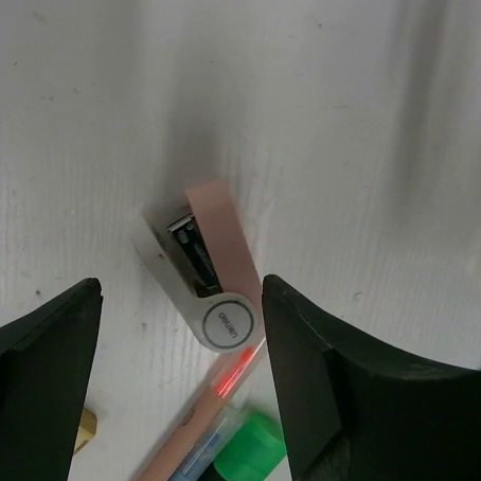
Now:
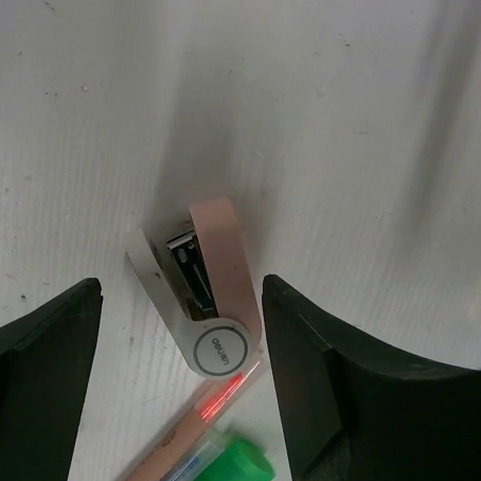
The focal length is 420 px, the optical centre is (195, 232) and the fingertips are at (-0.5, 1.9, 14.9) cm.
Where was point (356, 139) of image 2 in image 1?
[338, 113]
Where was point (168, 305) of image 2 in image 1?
[174, 284]
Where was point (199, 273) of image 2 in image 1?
[201, 252]
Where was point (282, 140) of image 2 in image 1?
[267, 121]
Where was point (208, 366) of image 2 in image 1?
[217, 339]
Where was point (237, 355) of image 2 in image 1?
[244, 327]
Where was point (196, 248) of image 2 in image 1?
[195, 229]
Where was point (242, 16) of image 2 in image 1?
[217, 8]
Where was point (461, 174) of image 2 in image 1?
[443, 138]
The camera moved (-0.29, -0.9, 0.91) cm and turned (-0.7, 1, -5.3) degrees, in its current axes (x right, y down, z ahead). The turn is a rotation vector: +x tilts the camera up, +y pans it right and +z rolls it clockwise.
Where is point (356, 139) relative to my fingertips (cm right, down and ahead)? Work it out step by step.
Match in image 1: (338, 113)
Lens distortion: small
With the camera's turn undone = (338, 113) rotated by (0.7, -1, 5.3) degrees = (341, 122)
Parallax in y = 122 - 139 = -17 px
Pixels from centre = 122 - 232 = -110 px
Depth = (focal length * move down - pixels from centre * move ahead) / parallax = (420 * (-0.9) - (-110) * 0.91) / (-17) = (-378 - (-100.1)) / (-17) = -277.9 / (-17) = 16.3 cm
Right of the camera = (x - centre x) * depth / focal length = (356 - 195) * 16.3 / 420 = 6.2 cm
Down from the camera = (y - centre y) * depth / focal length = (139 - 232) * 16.3 / 420 = -3.6 cm
From the fingertips = (right, down, depth) - fingertips = (6.2, -3.6, 16.3) - (-0.5, 1.9, 14.9) = (6.7, -5.5, 1.4) cm
Between the fingers? no
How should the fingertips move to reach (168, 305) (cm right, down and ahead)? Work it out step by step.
Match in image 1: (174, 284)
Lens distortion: small
With the camera's turn undone = (174, 284) rotated by (0.7, -1, 5.3) degrees = (162, 276)
Parallax in y = 276 - 305 = -29 px
Pixels from centre = 276 - 232 = 44 px
Depth = (focal length * move down - pixels from centre * move ahead) / parallax = (420 * (-0.9) - 44 * 0.91) / (-29) = (-378 - 40.04) / (-29) = -418.04 / (-29) = 14.4 cm
Right of the camera = (x - centre x) * depth / focal length = (168 - 195) * 14.4 / 420 = -0.9 cm
Down from the camera = (y - centre y) * depth / focal length = (305 - 232) * 14.4 / 420 = 2.5 cm
From the fingertips = (right, down, depth) - fingertips = (-0.9, 2.5, 14.4) - (-0.5, 1.9, 14.9) = (-0.4, 0.6, -0.5) cm
Between the fingers? yes
